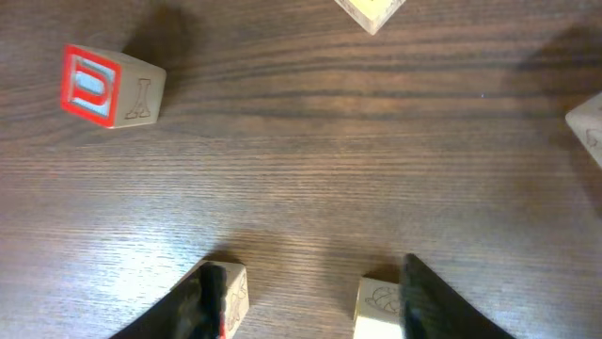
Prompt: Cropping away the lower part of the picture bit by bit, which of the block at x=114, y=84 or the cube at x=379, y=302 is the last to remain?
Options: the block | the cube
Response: the block

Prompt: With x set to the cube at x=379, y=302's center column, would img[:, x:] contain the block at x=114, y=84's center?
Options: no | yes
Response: no

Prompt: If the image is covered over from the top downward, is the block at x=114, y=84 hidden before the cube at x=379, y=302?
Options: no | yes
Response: yes

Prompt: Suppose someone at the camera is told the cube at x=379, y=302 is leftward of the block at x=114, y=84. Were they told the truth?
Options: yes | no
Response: no

